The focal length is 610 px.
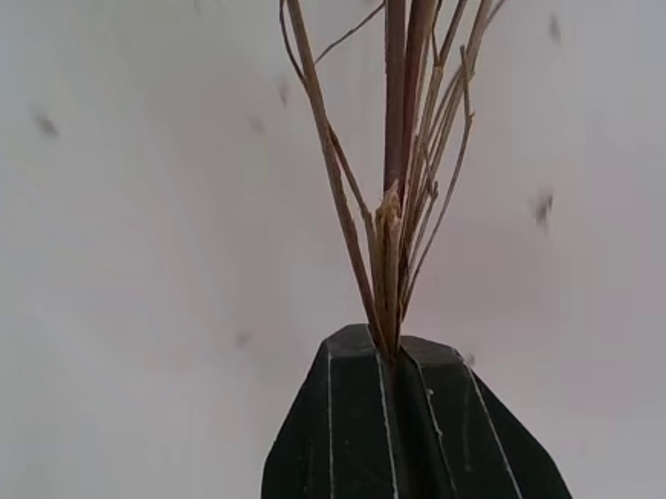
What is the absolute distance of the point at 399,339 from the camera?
91 mm

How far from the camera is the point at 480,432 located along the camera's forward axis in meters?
0.069

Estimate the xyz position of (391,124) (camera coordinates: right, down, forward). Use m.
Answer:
(0.009, -0.019, 0.095)

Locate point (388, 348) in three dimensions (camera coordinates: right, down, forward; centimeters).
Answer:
(0.8, 1.5, 8.9)

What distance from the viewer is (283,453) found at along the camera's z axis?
0.222ft

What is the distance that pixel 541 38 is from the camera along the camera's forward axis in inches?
4.40

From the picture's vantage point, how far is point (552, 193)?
0.383 ft

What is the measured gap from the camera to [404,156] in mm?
94

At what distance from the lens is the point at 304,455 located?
6.6 centimetres

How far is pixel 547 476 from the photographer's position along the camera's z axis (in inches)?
2.58

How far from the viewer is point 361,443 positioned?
0.217 feet

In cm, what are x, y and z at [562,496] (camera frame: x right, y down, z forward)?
(2.5, 2.7, 6.4)
